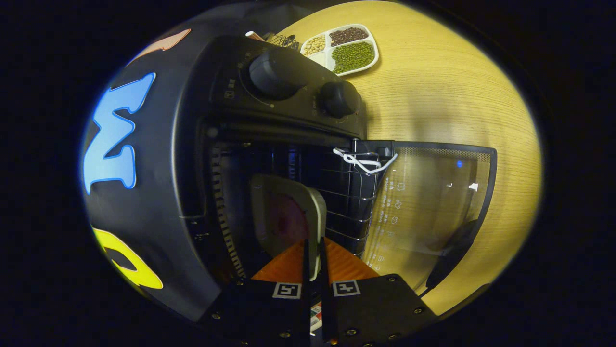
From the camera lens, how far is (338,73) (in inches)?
6.89

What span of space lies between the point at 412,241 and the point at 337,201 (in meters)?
0.109

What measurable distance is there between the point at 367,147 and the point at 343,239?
0.367 ft

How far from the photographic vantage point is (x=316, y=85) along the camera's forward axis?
0.096m

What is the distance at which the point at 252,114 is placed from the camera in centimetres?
6.7

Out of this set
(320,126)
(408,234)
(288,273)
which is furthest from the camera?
(408,234)

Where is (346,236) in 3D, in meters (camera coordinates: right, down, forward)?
(0.040, 0.071, 0.149)

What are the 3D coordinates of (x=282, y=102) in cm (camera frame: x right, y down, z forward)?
(-1.5, -4.8, 7.8)

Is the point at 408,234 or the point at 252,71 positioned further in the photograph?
the point at 408,234

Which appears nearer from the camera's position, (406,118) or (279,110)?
(279,110)

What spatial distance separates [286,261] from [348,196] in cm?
8.8

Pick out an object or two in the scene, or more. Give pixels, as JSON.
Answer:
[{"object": "wire rack", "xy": [353, 193]}, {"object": "cream rectangular plate", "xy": [314, 200]}, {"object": "glass oven door", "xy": [428, 212]}]

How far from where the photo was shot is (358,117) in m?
0.151

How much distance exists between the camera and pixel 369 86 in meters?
0.164

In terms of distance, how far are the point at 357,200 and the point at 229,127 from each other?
124 millimetres

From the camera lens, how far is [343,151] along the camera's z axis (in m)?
0.134

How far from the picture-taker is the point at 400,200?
141 millimetres

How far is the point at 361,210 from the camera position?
0.136 meters
